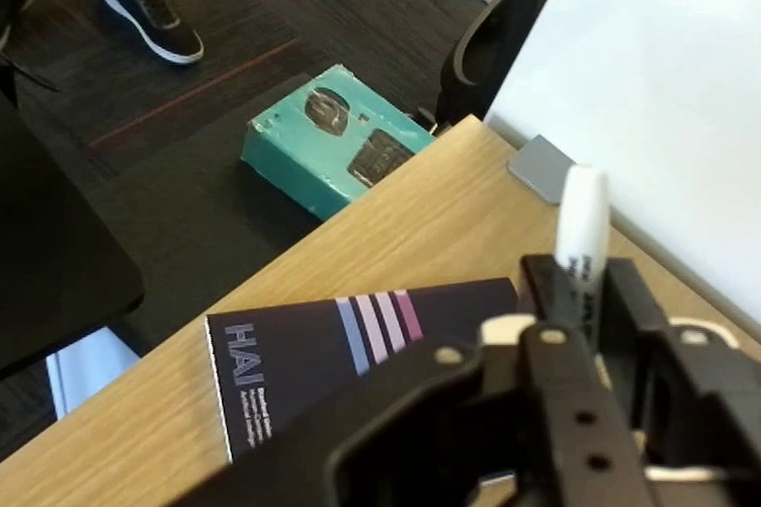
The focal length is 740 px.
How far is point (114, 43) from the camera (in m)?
1.63
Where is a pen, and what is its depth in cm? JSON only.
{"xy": [583, 206], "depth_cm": 16.3}
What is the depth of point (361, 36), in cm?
191.5
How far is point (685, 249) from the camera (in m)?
0.61
